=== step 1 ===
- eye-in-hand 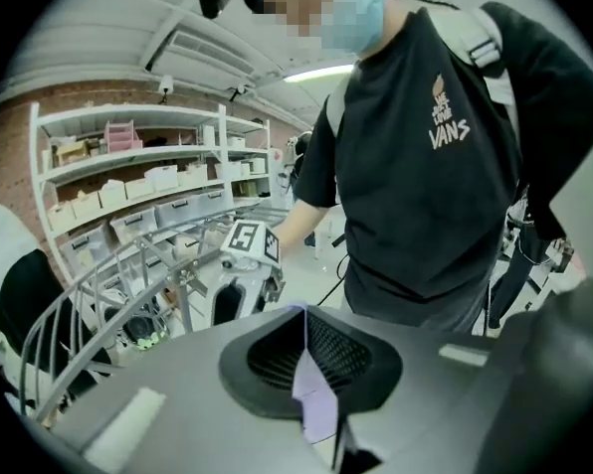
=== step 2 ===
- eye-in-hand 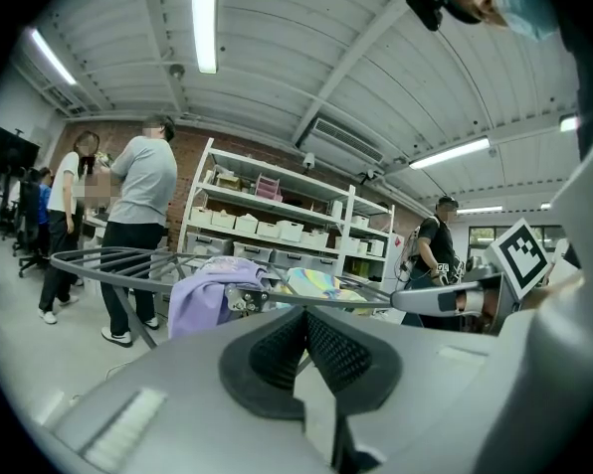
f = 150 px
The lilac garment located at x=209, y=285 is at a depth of 0.29 metres.
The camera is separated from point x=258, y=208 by 2.17 metres.
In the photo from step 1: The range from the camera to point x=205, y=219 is 0.73 metres.
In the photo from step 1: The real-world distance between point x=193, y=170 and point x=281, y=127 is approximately 3.00 metres.
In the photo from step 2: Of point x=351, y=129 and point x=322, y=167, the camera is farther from point x=322, y=167.
